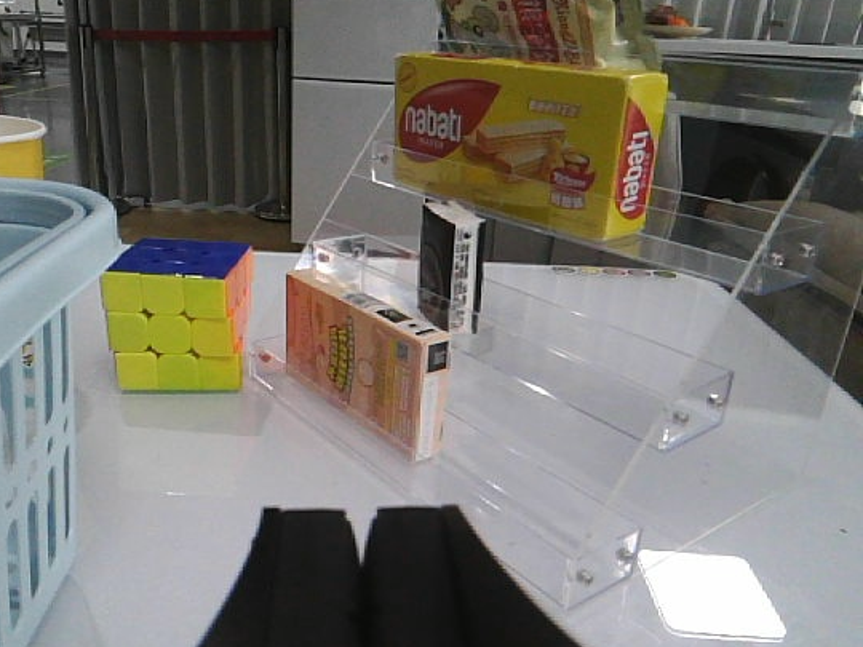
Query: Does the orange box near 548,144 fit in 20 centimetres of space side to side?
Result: yep
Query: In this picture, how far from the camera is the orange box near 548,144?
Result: 0.477 metres
